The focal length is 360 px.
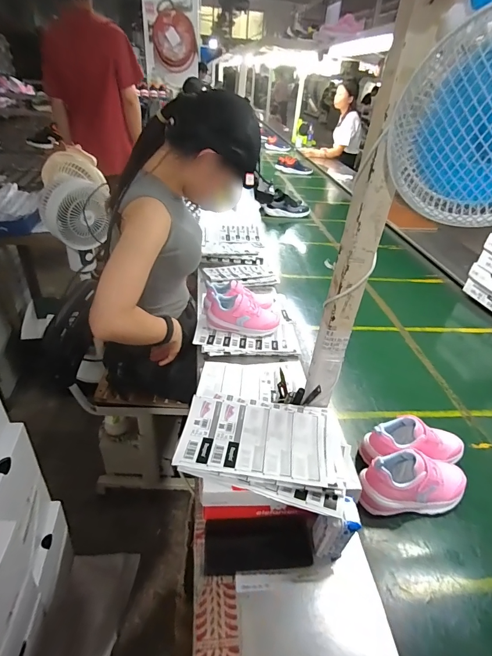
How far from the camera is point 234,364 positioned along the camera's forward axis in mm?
892

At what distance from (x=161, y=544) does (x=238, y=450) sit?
937 mm

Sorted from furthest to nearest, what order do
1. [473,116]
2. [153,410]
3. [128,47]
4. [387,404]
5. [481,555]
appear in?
[128,47] > [153,410] > [387,404] > [481,555] > [473,116]

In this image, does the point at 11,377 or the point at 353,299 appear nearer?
the point at 353,299

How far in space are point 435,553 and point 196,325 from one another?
0.73 m

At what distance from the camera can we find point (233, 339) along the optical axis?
97.3 cm

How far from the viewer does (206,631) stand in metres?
0.47

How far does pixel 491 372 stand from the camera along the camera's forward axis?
1259 mm

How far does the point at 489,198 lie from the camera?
1.466 feet

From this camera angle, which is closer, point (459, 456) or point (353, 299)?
point (353, 299)

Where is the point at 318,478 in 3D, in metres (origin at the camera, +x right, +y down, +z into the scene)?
(0.111, 0.229, 0.544)

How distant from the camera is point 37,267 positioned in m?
1.67

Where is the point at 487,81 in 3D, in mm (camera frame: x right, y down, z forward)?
(255, -261, 379)

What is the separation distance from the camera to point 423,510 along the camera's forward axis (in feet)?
2.12

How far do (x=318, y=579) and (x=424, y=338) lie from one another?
119.5 centimetres

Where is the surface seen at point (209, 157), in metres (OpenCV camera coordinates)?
(-0.079, -0.365, 0.766)

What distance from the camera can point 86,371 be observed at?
159.1 centimetres

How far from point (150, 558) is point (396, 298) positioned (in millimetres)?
1311

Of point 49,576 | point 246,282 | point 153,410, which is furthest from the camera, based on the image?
point 246,282

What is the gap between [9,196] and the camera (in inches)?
53.90

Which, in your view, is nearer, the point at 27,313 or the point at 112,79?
the point at 27,313

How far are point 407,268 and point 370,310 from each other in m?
0.73

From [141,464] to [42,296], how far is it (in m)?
1.03
